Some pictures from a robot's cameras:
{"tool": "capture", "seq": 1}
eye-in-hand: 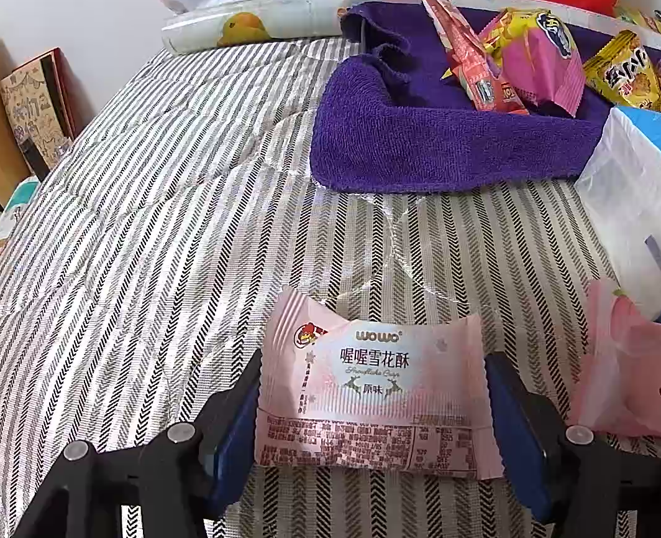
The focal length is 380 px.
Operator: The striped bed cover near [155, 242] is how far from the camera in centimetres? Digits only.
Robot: 17.0
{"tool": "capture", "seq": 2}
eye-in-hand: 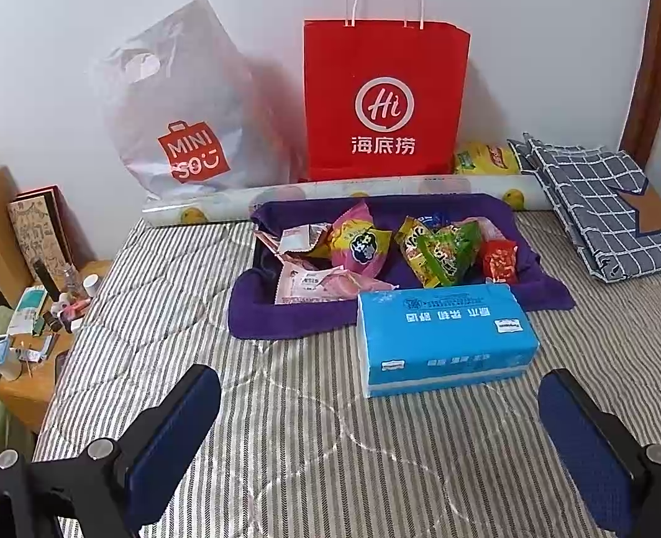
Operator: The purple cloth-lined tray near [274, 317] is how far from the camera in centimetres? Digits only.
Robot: 37.8
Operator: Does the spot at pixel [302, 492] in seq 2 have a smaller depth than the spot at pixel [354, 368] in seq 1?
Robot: no
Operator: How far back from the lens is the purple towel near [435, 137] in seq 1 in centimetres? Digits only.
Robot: 15.1
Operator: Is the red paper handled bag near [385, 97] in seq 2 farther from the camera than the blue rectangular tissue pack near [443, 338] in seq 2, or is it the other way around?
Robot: red paper handled bag
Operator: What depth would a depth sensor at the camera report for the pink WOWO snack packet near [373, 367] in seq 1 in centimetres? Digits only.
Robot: 10.6
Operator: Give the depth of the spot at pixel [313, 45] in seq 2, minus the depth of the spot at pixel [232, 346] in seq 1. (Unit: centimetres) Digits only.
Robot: 31.8
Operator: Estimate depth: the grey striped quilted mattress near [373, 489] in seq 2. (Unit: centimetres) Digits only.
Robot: 26.6
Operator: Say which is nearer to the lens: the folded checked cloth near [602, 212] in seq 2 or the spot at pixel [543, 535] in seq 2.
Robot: spot at pixel [543, 535] in seq 2
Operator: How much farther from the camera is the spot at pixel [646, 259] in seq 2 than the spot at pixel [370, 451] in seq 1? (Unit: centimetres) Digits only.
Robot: 31.9
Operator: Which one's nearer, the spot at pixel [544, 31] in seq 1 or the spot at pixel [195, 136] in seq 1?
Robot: spot at pixel [544, 31] in seq 1
